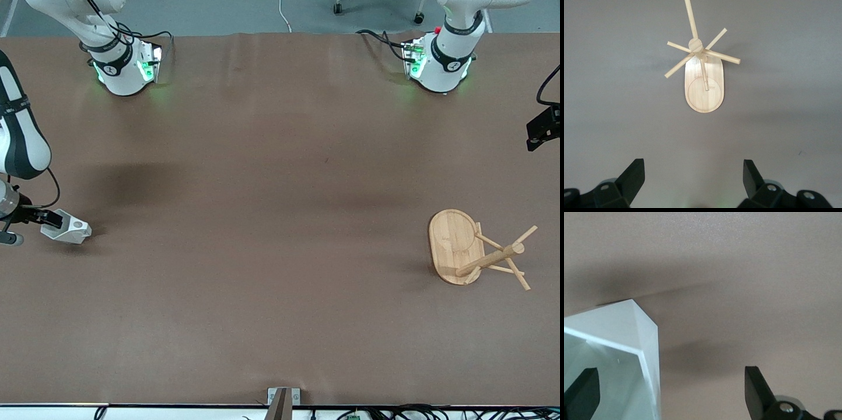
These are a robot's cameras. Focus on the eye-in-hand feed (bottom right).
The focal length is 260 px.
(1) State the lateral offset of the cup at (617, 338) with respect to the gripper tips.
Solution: 2.9 centimetres to the left
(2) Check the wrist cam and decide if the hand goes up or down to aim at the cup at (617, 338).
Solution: up
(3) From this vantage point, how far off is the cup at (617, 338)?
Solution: 14.3 centimetres
